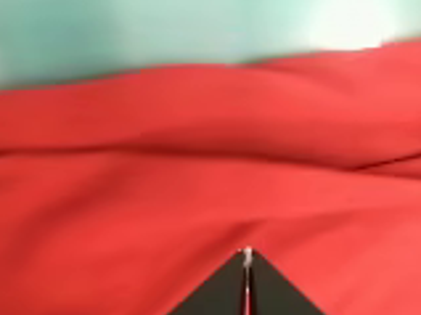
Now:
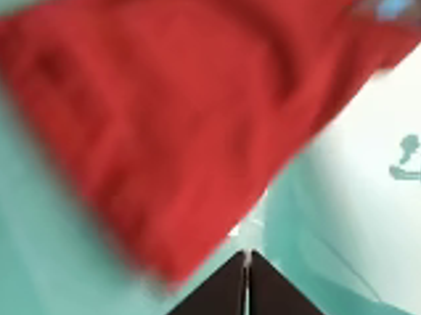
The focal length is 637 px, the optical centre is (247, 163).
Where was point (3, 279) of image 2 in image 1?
out of view
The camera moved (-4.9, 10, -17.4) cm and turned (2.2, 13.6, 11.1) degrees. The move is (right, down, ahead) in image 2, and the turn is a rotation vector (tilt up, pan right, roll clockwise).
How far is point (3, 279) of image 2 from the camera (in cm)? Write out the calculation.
Same point in image 1: out of view, so can't triangulate
Depth ≈ 36.3 cm
